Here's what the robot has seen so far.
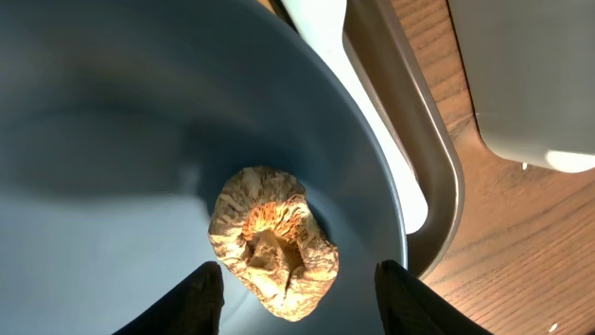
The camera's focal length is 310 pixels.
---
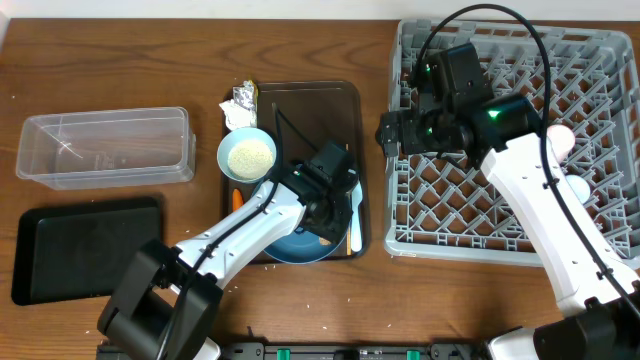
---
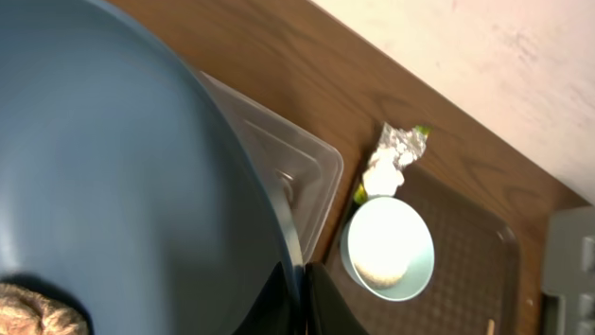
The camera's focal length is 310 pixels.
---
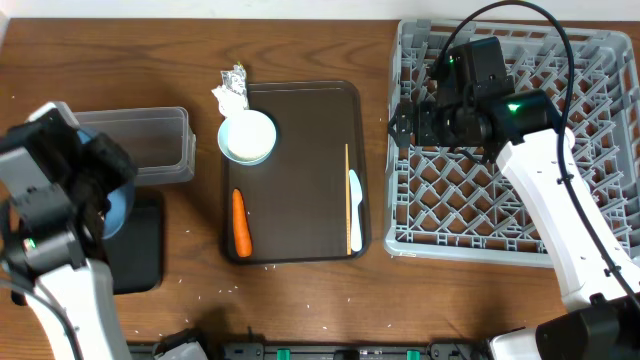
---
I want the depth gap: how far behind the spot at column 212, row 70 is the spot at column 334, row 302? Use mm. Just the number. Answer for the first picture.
25
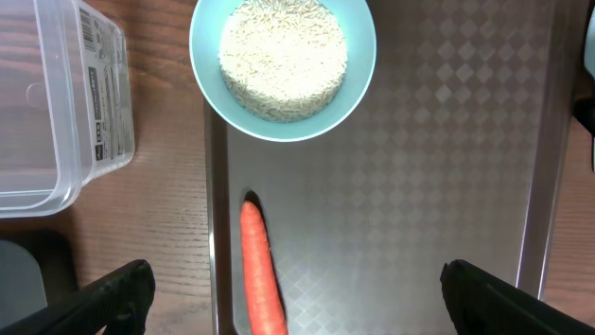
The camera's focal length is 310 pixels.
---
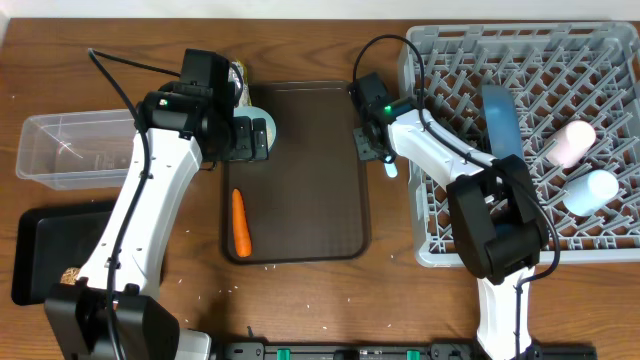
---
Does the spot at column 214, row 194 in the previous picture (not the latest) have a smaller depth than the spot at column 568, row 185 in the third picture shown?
yes
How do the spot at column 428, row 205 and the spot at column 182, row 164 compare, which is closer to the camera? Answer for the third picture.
spot at column 182, row 164
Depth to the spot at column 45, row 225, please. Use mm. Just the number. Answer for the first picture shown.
116
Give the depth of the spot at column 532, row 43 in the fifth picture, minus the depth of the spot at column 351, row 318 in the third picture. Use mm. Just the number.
194
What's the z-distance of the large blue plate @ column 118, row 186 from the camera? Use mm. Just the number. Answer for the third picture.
125
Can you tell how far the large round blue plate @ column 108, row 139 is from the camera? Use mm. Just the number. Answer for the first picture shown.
111
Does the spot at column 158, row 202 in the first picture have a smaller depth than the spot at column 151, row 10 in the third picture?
yes
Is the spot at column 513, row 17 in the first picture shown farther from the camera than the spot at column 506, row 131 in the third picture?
no
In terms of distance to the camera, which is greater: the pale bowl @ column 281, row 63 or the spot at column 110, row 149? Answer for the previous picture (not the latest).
pale bowl @ column 281, row 63
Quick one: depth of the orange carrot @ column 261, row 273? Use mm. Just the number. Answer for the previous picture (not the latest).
249
